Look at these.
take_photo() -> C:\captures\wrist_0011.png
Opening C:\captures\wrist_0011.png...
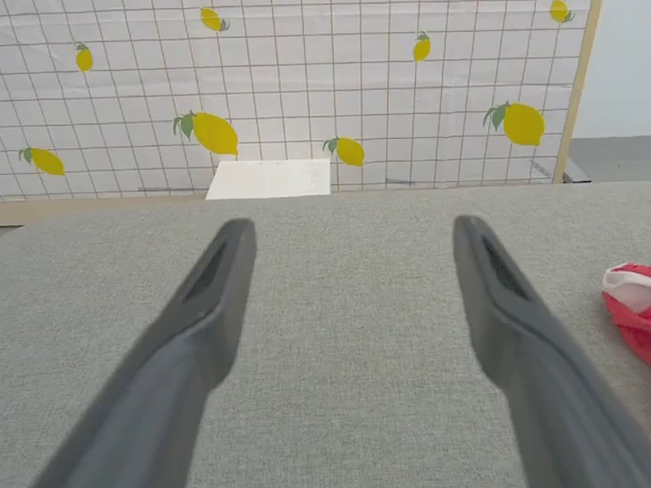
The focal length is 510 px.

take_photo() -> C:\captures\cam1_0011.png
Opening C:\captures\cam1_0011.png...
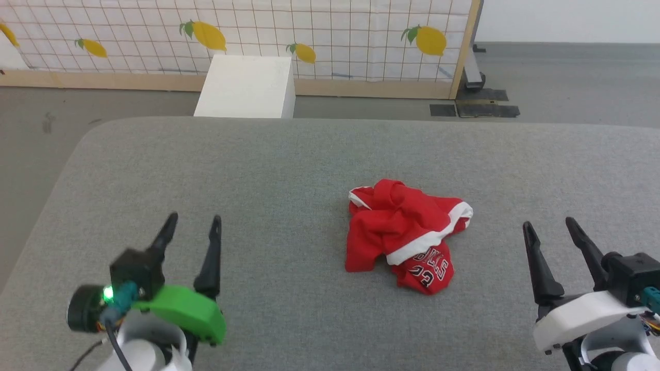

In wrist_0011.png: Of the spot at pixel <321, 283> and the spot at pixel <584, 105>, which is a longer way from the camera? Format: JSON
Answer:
{"value": "spot at pixel <584, 105>"}
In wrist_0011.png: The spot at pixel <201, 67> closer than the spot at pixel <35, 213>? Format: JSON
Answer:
{"value": true}
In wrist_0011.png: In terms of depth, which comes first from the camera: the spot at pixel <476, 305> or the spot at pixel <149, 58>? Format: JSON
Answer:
{"value": "spot at pixel <476, 305>"}
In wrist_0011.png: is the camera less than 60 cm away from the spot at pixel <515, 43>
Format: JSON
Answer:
{"value": false}
